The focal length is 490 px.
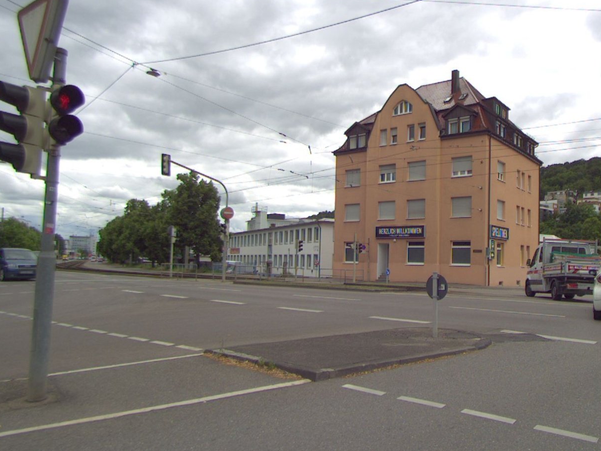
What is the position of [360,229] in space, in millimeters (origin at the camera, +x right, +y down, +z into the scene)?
(5631, 361, 44907)

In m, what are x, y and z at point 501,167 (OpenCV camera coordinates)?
(17.26, -4.77, 40.24)

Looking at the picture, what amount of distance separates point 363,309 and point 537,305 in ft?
15.7

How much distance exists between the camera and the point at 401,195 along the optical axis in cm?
4176

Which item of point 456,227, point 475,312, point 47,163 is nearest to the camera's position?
point 47,163

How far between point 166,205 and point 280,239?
53.2ft

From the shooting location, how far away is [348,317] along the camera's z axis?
1011 centimetres

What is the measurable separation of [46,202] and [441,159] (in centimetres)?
3747

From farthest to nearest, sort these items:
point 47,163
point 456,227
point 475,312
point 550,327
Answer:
point 456,227 → point 475,312 → point 550,327 → point 47,163

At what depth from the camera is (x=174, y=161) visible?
25.4 metres

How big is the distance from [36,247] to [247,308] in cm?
710

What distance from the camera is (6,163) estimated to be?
504cm

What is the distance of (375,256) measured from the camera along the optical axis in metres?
43.4

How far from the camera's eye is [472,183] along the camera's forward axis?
37529 millimetres

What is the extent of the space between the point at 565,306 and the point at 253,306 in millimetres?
8175

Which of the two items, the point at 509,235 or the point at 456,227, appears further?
the point at 509,235

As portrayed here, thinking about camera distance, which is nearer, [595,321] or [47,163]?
[47,163]

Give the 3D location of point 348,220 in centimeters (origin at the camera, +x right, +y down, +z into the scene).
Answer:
(461, -52, 4603)

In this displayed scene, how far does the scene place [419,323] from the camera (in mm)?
9126

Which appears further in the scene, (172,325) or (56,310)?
(56,310)

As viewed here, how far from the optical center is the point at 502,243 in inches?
1577

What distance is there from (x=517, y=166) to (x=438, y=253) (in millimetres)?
12159

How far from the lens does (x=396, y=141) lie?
42464 mm
